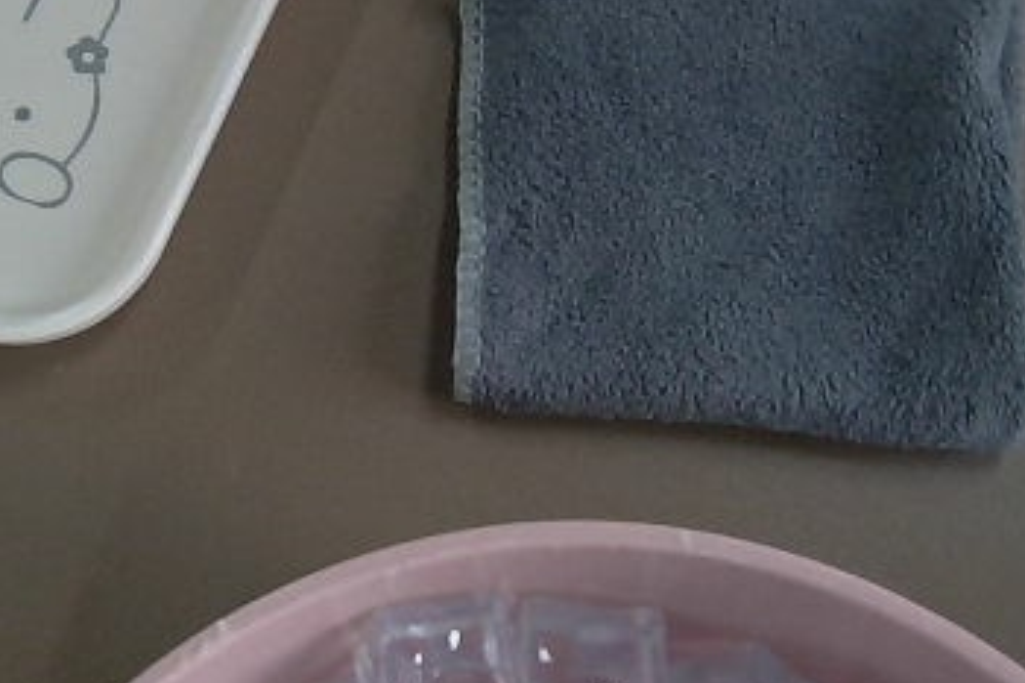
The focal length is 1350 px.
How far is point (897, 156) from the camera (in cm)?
29.8
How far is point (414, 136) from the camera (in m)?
0.32
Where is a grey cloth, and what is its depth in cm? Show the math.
Location: (742, 142)
Endpoints: (461, 186), (1020, 186)
Size in pixels = 1020 - 461 = 559 px
Actual size ≈ 12.0 cm
Depth = focal length × actual size / size in pixels = 1350 × 12.0 / 559 = 29.0 cm
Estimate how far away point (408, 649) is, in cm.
21.4
